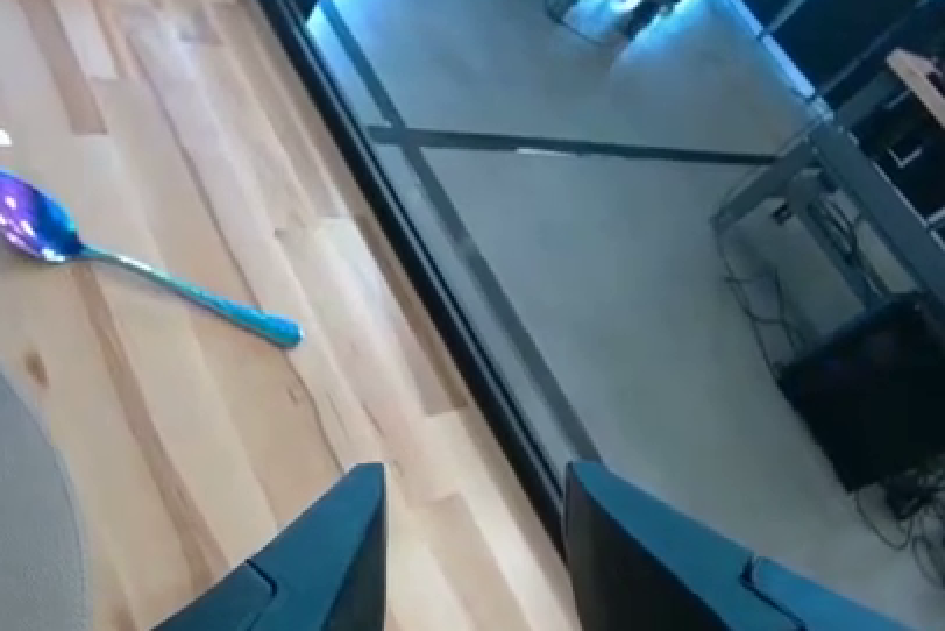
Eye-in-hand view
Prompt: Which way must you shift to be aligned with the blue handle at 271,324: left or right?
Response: left

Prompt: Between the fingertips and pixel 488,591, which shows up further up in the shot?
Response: the fingertips

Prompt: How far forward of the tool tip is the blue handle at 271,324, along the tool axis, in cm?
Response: 36.3

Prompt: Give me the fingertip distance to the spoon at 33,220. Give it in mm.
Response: 389

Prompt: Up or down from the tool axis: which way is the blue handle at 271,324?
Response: down

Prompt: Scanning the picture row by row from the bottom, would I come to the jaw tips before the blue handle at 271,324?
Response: yes

